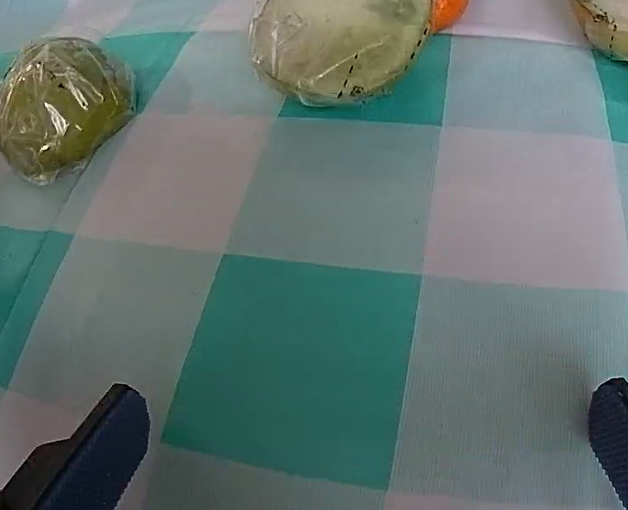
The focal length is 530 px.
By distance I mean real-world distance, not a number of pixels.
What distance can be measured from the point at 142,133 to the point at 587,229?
0.157 meters

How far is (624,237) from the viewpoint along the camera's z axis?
0.132m

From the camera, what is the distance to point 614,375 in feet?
0.368

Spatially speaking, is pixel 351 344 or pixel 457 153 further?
pixel 457 153

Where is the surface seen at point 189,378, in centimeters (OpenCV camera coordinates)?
(-3.3, 3.2, 13.2)

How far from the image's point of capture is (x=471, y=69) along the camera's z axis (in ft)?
0.592

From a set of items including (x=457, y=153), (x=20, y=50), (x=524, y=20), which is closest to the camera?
(x=457, y=153)

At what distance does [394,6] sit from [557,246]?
0.092 meters

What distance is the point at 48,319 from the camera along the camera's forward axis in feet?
0.494

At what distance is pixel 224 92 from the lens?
19.5 centimetres

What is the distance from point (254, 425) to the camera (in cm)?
12.3

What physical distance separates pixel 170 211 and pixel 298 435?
0.273ft

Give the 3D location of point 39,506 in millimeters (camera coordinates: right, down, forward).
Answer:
(-45, 40, 70)

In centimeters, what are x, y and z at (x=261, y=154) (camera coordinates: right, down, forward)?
(-1.8, -3.3, 17.3)

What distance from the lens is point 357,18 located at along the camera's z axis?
15.8cm

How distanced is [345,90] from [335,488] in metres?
0.111

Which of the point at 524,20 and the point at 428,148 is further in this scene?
the point at 524,20

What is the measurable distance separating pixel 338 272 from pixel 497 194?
52mm

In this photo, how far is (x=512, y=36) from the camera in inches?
7.43

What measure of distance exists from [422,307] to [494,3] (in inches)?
5.90

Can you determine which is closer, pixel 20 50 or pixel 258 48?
pixel 258 48

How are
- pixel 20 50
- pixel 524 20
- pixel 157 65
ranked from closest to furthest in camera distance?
pixel 524 20 → pixel 157 65 → pixel 20 50

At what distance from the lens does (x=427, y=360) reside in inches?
4.91
